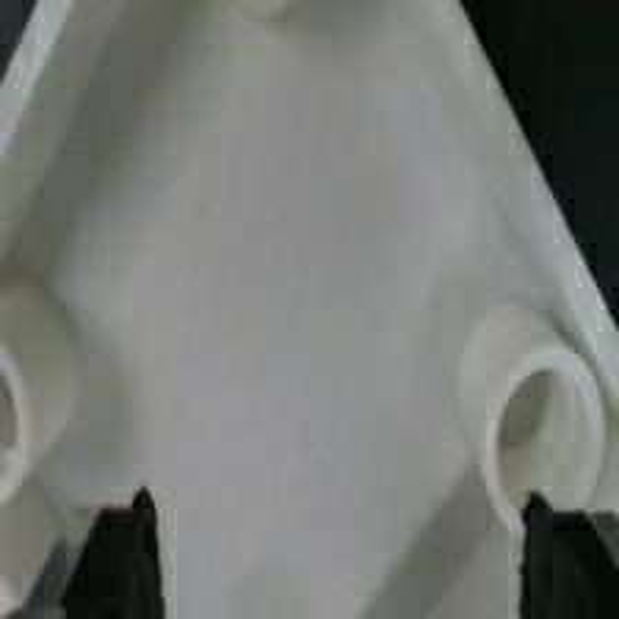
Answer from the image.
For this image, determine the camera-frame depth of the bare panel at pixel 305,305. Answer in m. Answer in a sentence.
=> The camera sees the bare panel at pixel 305,305 at a depth of 0.148 metres.
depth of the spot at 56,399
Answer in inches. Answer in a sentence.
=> The depth of the spot at 56,399 is 5.7 inches.
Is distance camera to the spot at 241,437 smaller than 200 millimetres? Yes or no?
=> Yes.
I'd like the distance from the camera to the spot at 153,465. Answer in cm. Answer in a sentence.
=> From where the picture was taken, the spot at 153,465 is about 15.7 centimetres away.
